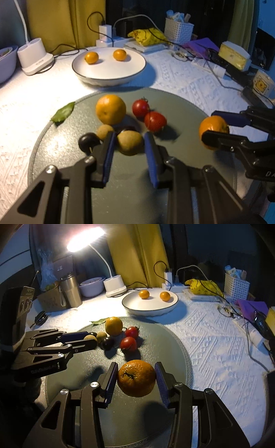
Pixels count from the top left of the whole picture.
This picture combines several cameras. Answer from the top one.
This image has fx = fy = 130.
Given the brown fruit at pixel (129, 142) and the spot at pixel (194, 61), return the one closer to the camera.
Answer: Closer: the brown fruit at pixel (129, 142)
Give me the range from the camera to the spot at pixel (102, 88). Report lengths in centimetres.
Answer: It's about 25.2 cm away.
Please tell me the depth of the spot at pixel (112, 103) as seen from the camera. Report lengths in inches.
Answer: Around 6.6 in.
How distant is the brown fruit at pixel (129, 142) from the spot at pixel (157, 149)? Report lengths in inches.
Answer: My estimate is 1.1 in.
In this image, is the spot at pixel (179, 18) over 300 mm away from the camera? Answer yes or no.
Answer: yes
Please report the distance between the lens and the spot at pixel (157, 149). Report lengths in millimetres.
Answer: It's 97 mm away.
